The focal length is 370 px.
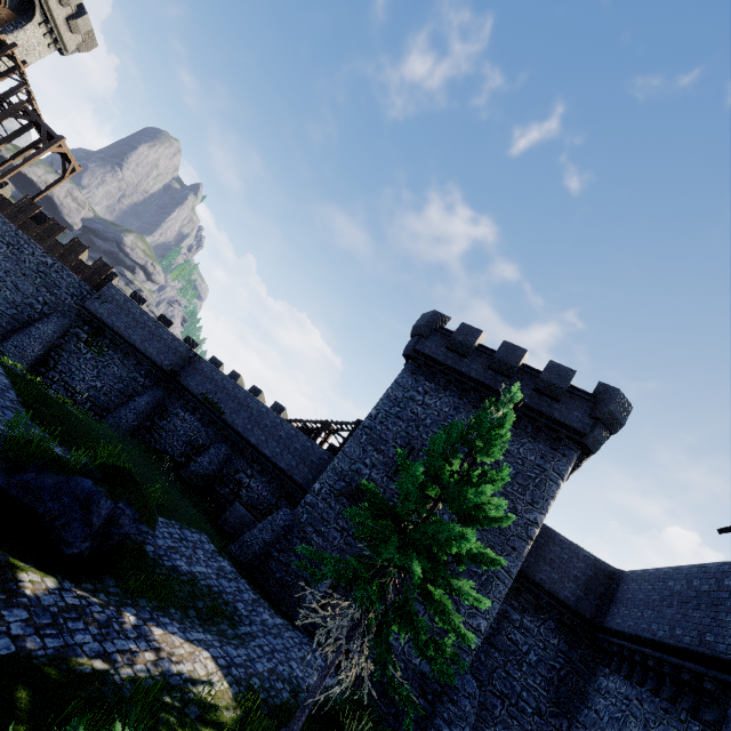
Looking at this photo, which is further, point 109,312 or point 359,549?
point 109,312

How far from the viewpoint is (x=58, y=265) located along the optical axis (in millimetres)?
27031

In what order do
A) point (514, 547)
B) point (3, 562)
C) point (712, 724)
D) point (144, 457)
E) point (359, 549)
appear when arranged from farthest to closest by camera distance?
point (144, 457)
point (359, 549)
point (514, 547)
point (712, 724)
point (3, 562)

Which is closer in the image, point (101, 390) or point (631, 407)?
point (631, 407)

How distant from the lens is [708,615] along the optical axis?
31.1ft

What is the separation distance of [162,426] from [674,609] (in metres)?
29.7

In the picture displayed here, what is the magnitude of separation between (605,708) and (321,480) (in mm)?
13810

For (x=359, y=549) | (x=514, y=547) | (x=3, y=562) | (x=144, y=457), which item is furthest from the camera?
(x=144, y=457)

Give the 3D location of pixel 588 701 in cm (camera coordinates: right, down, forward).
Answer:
(859, 1294, 1406)

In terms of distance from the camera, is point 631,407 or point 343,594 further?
point 343,594

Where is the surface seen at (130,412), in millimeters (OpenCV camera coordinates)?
(-17409, 3516, 27109)

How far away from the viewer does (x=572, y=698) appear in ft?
49.1

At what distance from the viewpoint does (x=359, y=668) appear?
889cm

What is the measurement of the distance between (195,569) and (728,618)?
51.3ft

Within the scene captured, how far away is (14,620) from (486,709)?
700 inches

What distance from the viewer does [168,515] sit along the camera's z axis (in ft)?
50.9

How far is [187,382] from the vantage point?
93.8 feet

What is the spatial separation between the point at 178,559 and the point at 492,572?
41.0 feet

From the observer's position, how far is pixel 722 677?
8.09 metres

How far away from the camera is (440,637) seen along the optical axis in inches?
583

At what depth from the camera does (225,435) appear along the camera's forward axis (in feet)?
84.4

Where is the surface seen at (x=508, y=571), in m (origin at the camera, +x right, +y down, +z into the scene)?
(6.07, 8.73, 15.48)

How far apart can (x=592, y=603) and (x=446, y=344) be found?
45.4 feet
